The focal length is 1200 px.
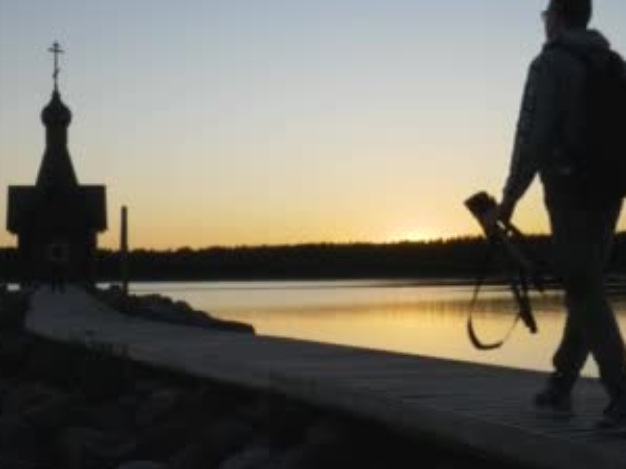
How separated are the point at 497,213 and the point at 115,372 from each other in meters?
7.55

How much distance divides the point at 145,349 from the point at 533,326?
6664 millimetres

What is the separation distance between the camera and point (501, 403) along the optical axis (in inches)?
287

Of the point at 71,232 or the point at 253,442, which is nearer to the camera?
the point at 253,442

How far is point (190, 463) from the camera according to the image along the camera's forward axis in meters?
9.30

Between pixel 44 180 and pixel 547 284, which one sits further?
pixel 44 180

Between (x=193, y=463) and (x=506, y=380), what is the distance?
249cm

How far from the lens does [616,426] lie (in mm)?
5936

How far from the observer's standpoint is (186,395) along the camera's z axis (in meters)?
10.9

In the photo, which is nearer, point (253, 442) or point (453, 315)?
point (253, 442)

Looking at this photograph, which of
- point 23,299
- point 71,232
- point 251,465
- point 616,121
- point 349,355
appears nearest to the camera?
point 616,121

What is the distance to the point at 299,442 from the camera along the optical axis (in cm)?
888

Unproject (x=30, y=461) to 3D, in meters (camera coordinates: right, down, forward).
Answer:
(-2.45, 1.97, 10.38)

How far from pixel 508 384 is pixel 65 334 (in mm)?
8330

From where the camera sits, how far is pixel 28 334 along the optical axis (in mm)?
17366

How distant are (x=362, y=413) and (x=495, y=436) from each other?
5.31 feet

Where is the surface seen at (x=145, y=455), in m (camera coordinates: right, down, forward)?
(-1.44, 1.90, 10.33)

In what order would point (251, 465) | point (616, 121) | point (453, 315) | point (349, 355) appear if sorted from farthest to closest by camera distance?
point (453, 315) > point (349, 355) > point (251, 465) > point (616, 121)

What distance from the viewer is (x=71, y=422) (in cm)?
1134

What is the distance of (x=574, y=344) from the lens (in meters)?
6.16

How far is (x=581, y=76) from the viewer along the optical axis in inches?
223

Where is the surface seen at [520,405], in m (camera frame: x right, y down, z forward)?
(1.23, 1.01, 7.16)

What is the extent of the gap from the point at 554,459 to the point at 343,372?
3.74 m
